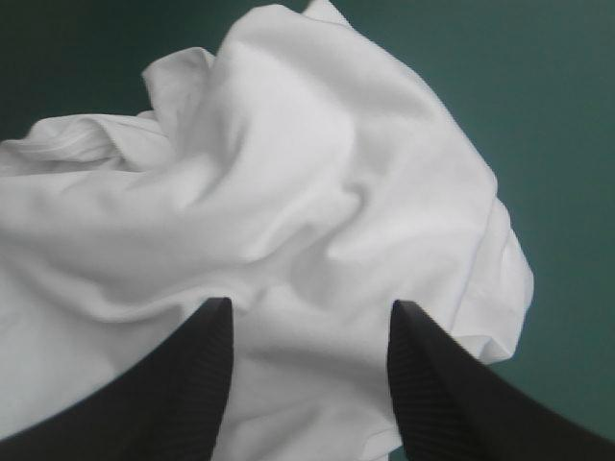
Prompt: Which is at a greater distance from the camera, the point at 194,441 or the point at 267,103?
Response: the point at 267,103

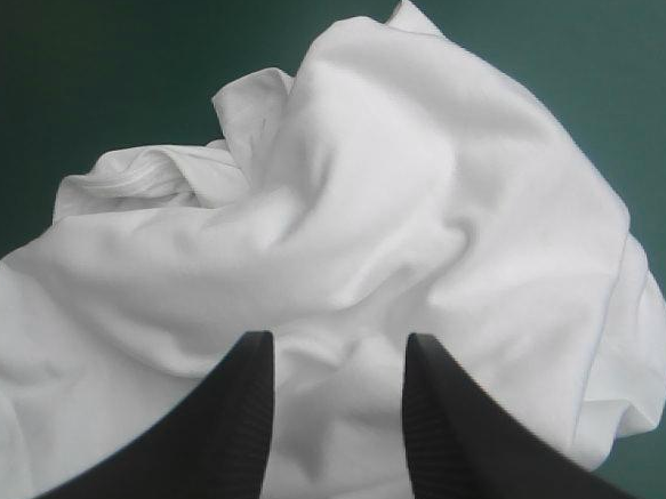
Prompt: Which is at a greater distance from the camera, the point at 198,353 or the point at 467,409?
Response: the point at 198,353

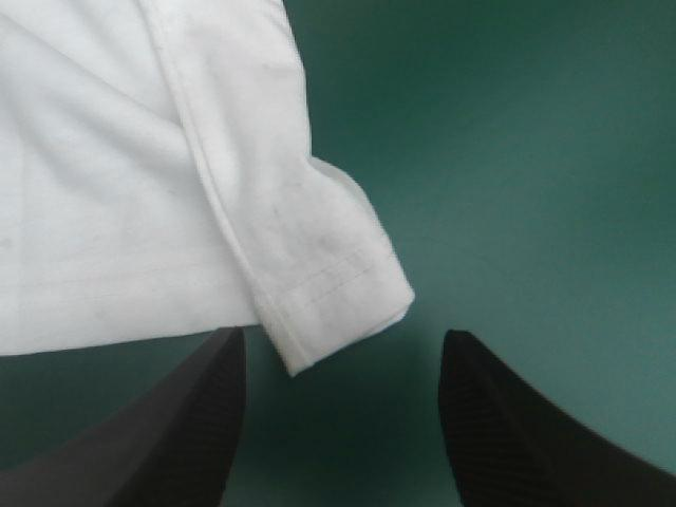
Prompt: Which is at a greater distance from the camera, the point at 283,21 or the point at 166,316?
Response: the point at 283,21

